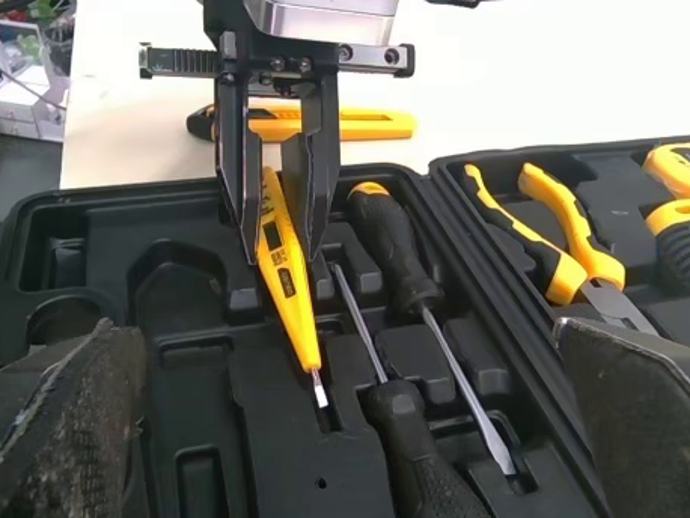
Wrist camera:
camera proximity point [119, 95] vs point [125, 246]:
point [125, 246]
point [252, 377]-point [487, 274] closer to camera:
point [252, 377]
camera-to-point [100, 65] distance:
440 mm
point [134, 243] depth value:
250 mm
point [398, 116] z distance from camera:
392 mm
